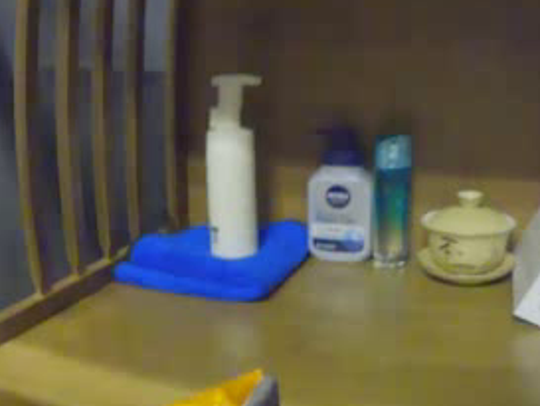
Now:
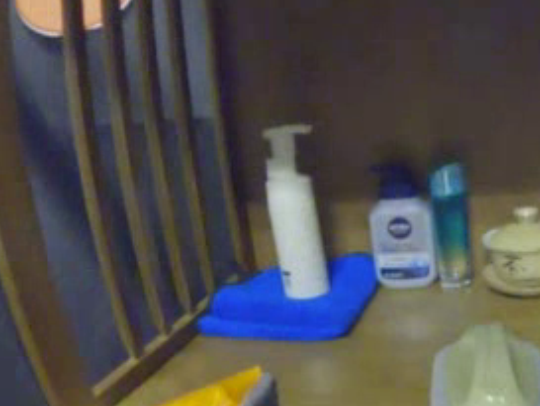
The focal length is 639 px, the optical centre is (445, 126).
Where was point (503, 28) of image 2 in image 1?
[472, 6]
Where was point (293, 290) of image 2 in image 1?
[219, 247]
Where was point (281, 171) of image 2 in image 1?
[225, 121]
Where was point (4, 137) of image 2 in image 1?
out of view
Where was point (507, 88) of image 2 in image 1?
[467, 67]
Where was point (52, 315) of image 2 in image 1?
out of view
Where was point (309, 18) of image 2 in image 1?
out of view
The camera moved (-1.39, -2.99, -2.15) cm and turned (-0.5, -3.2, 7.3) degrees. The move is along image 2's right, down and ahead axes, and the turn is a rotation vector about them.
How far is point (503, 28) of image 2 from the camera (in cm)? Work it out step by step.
In image 1: (472, 6)
Lens distortion: too large to triangulate
Estimated depth ≈ 61.1 cm
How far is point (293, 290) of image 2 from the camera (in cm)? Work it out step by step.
In image 1: (219, 247)
Lens distortion: too large to triangulate
Estimated depth ≈ 58.1 cm
